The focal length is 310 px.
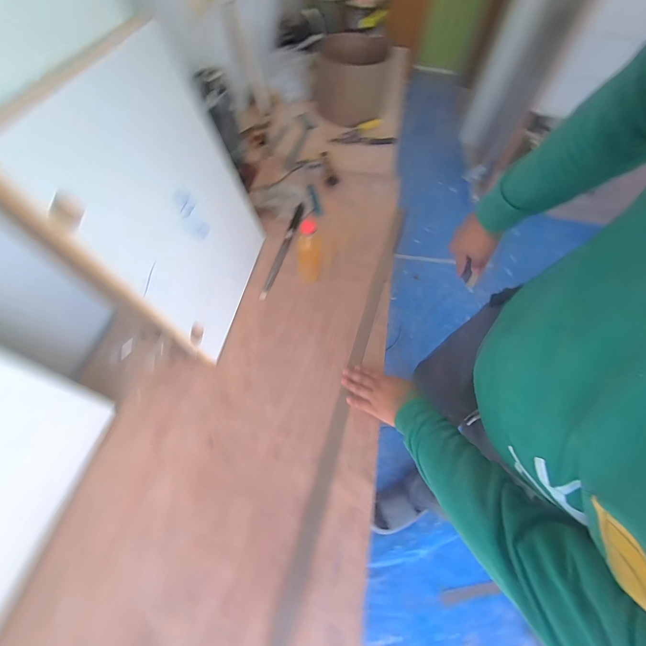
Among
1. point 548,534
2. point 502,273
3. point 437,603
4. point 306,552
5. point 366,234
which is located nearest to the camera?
point 548,534

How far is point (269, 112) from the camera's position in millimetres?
1217

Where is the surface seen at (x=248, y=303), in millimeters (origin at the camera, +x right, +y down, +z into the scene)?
(-177, -46, 743)

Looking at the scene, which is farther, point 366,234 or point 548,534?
point 366,234

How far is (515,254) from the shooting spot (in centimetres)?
174.7

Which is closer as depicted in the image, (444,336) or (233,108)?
(233,108)

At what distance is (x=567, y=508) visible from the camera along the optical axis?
0.269 metres

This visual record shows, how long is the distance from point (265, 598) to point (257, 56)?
4.956 ft

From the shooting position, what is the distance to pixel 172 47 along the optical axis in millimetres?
537

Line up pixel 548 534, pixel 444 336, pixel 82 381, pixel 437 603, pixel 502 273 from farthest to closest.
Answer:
pixel 502 273 → pixel 444 336 → pixel 437 603 → pixel 82 381 → pixel 548 534

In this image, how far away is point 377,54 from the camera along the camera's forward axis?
1.193 metres

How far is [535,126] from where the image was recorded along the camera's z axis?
1685 mm

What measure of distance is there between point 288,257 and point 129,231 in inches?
15.17

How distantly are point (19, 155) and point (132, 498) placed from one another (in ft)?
1.751

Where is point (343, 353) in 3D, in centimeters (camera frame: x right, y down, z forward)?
(4.6, 6.9, 69.7)

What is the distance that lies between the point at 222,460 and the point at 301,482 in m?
0.151

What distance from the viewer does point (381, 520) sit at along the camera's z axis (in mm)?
1047

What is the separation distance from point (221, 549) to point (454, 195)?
201.6cm

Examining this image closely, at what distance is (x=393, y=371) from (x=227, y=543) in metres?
0.978

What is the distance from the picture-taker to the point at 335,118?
122.5cm

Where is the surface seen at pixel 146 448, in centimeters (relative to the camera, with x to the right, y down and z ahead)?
(-32.3, 23.0, 57.4)

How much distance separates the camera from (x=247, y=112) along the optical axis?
3.897 feet

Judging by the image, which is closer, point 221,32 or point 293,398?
point 293,398
